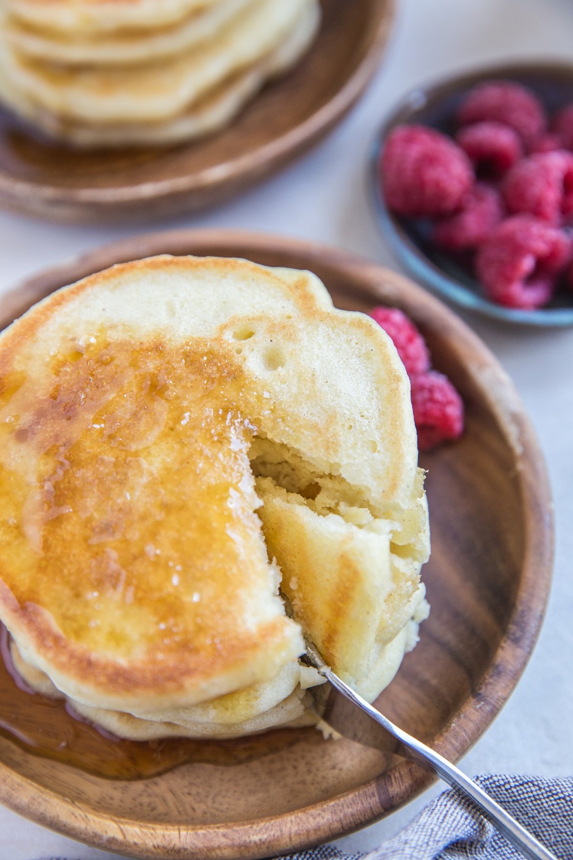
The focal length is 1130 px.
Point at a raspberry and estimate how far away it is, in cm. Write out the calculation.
Location: (423, 172)
Opposite edges: (387, 137), (459, 205)
Apparent size = sqrt((459 - 387)**2 + (205 - 137)**2) = 99 px
Actual size ~ 2.2 cm
Depth = focal length * actual size / apparent size = 1130 * 2.2 / 99 = 25.1 cm
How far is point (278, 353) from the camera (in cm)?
20.4
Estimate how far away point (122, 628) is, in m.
0.189
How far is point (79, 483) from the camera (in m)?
0.195
